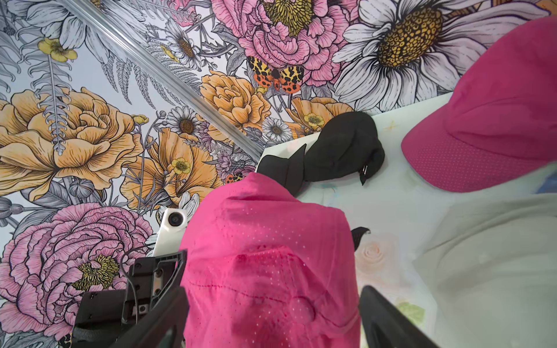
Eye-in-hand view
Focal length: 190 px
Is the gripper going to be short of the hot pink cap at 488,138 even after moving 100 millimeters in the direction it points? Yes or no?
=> yes
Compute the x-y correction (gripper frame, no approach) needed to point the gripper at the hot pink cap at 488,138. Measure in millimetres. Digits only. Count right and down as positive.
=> (296, -18)
